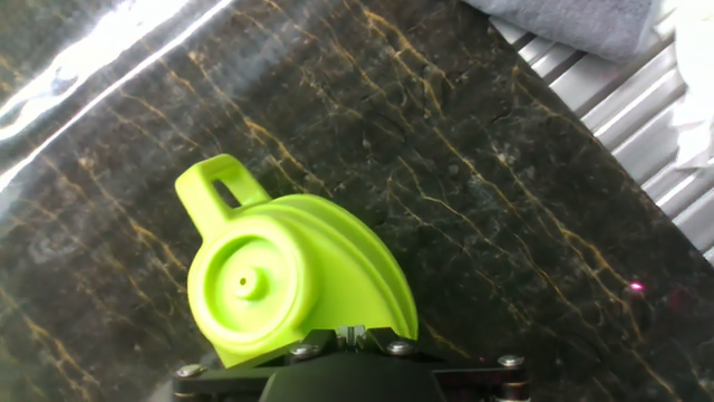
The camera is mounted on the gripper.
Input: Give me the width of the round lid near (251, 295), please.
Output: 77 mm.
